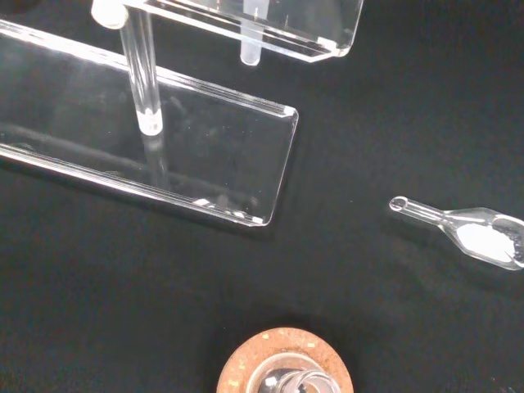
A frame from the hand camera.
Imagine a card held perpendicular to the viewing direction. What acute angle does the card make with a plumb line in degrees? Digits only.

69

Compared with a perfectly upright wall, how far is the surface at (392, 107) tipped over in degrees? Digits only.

90

